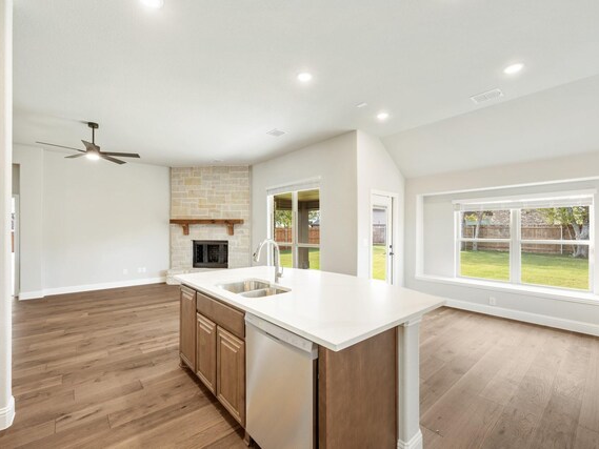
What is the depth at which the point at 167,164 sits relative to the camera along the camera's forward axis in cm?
641

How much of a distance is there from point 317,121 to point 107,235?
5172 mm

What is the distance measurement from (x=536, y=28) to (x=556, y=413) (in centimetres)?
283

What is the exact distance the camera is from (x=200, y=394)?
2.22 meters

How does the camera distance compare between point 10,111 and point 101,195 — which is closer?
point 10,111

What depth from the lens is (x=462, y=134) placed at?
392 cm

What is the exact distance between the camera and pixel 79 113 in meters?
3.55

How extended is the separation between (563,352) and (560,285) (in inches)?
58.6

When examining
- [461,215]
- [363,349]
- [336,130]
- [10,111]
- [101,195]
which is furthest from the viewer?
[101,195]

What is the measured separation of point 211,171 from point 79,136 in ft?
8.57

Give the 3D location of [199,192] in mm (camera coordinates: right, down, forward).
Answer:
(-2409, -762, 6653)

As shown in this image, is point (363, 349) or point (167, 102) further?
point (167, 102)

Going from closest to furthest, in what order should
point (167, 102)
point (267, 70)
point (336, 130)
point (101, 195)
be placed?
point (267, 70), point (167, 102), point (336, 130), point (101, 195)

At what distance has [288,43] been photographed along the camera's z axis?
7.26ft

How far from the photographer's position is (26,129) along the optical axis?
416 centimetres

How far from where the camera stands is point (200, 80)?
2.77 m

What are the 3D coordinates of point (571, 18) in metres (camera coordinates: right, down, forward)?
(1.90, -1.45, 1.93)

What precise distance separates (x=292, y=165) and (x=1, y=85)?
3999mm

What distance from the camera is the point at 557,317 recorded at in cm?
371

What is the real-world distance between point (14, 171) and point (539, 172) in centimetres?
879

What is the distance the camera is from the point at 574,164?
359 centimetres

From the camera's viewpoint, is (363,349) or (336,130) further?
(336,130)

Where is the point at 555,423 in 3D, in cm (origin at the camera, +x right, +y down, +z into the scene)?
(178, 139, 192)
